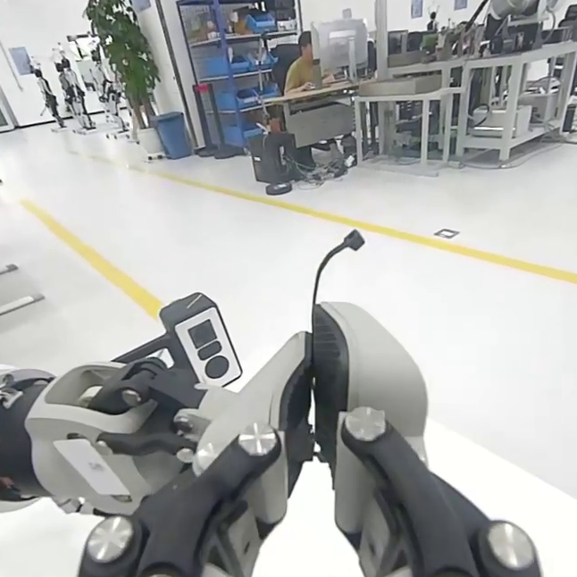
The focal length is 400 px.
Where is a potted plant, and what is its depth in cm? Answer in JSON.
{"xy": [122, 43], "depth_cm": 449.7}
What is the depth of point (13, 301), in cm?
248.4
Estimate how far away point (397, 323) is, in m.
1.81
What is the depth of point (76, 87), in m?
5.78
